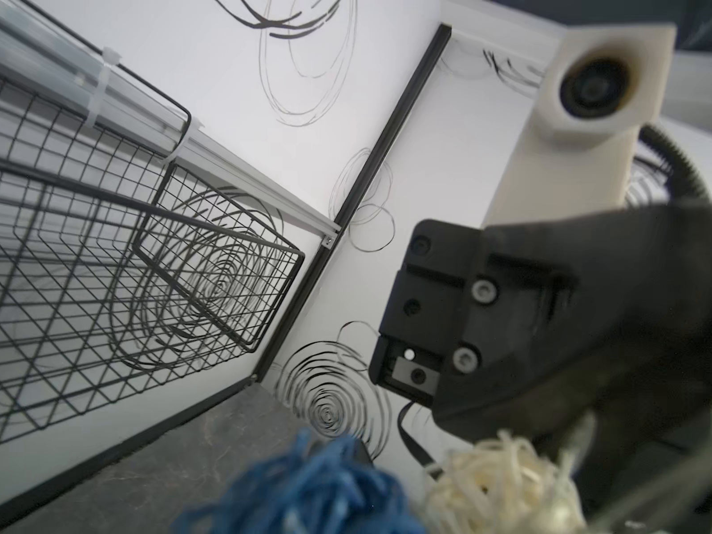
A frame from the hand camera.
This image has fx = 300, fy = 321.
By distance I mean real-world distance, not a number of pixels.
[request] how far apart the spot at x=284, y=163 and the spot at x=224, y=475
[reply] 481 mm
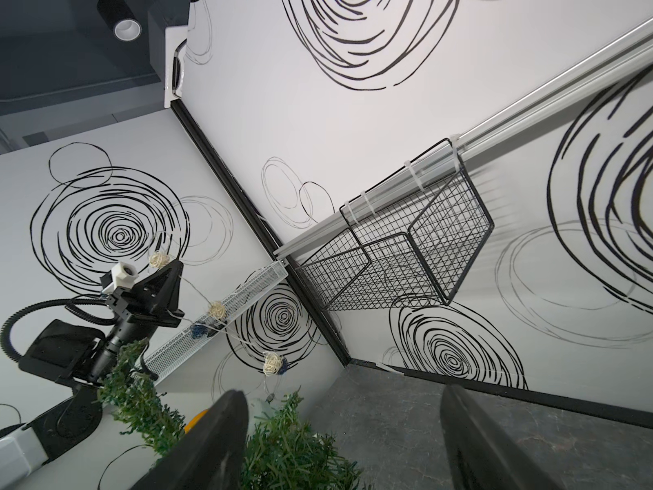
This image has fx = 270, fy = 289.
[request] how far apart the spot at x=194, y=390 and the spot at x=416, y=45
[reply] 858 mm
